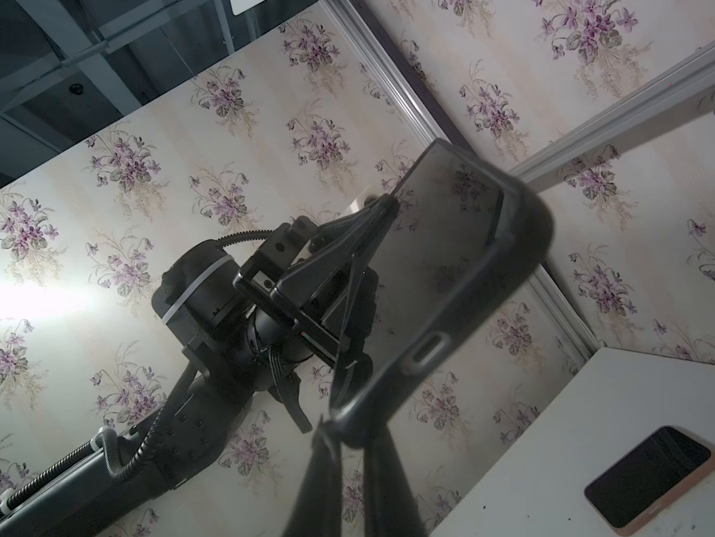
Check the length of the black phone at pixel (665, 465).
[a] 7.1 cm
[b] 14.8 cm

[b]

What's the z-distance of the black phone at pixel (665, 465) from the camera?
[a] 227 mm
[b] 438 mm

[b]

